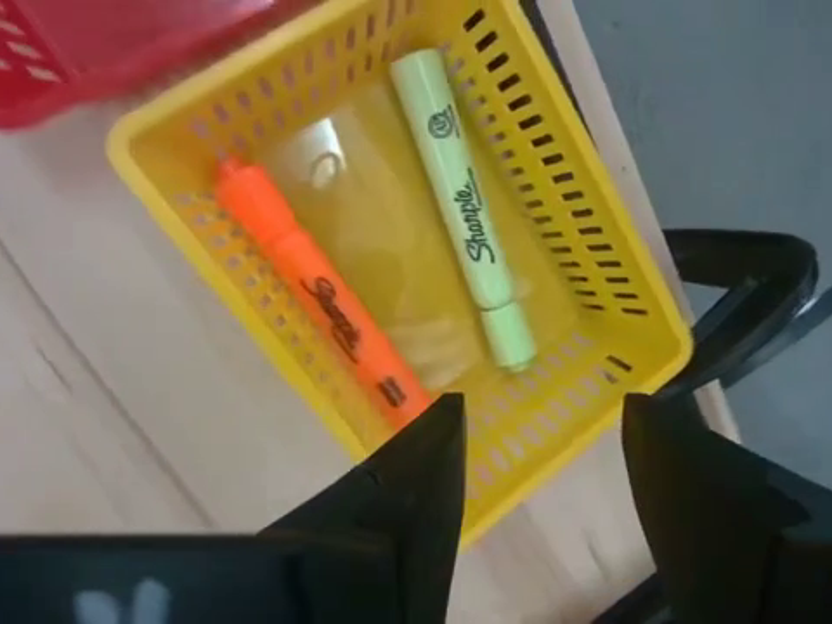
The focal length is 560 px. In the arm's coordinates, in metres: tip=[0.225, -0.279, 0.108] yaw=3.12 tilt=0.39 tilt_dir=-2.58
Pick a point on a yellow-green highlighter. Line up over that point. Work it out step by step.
Yellow-green highlighter: at (463, 208)
Where the gripper would land: (420, 320)
Offset right in the image ~ 0.014 m
Offset up in the image ~ 0.042 m
Image right, in the arm's axes = (cos(yaw), sin(yaw)) = (cos(3.12), sin(3.12)) = (-1.000, 0.022)
Image up, in the arm's axes = (-sin(yaw), cos(yaw)) = (-0.022, -1.000)
Move = offset right * image right + offset up * image up = 0.014 * (-1.000, 0.022) + 0.042 * (-0.022, -1.000) = (-0.015, -0.042) m
Goal = tip + move = (0.225, -0.279) + (-0.015, -0.042) = (0.210, -0.321) m
Distance to move = sqrt((-0.015)**2 + (-0.042)**2) = 0.045 m
Lined up before the move (within 0.02 m)? 0.045 >= 0.02, so no
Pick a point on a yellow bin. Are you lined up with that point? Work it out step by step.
Yellow bin: at (628, 286)
Where the gripper would land: (420, 320)
Offset right in the image ~ 0.067 m
Offset up in the image ~ 0.015 m
Image right, in the arm's axes = (cos(yaw), sin(yaw)) = (cos(3.12), sin(3.12)) = (-1.000, 0.022)
Image up, in the arm's axes = (-sin(yaw), cos(yaw)) = (-0.022, -1.000)
Move = offset right * image right + offset up * image up = 0.067 * (-1.000, 0.022) + 0.015 * (-0.022, -1.000) = (-0.067, -0.014) m
Goal = tip + move = (0.225, -0.279) + (-0.067, -0.014) = (0.158, -0.293) m
Distance to move = sqrt((-0.067)**2 + (-0.014)**2) = 0.068 m
Lined up (within 0.02 m)? 0.068 >= 0.02, so no
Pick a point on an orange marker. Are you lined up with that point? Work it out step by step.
Orange marker: at (307, 286)
Where the gripper would land: (420, 320)
Offset right in the image ~ -0.041 m
Offset up in the image ~ 0.016 m
Image right, in the arm's axes = (cos(yaw), sin(yaw)) = (cos(3.12), sin(3.12)) = (-1.000, 0.022)
Image up, in the arm's axes = (-sin(yaw), cos(yaw)) = (-0.022, -1.000)
Move = offset right * image right + offset up * image up = -0.041 * (-1.000, 0.022) + 0.016 * (-0.022, -1.000) = (0.041, -0.017) m
Goal = tip + move = (0.225, -0.279) + (0.041, -0.017) = (0.266, -0.296) m
Distance to move = sqrt(0.041**2 + (-0.017)**2) = 0.044 m
Lined up (within 0.02 m)? 0.044 >= 0.02, so no
